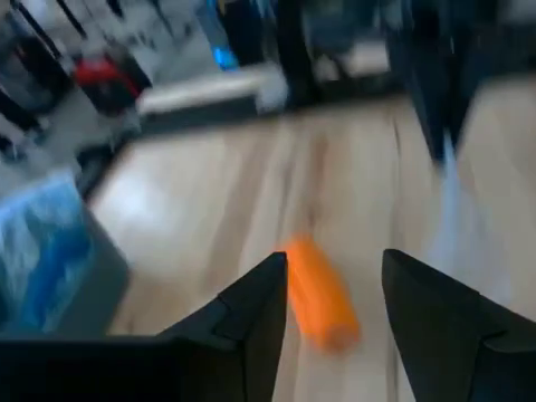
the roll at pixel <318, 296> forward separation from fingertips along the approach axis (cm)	17.7
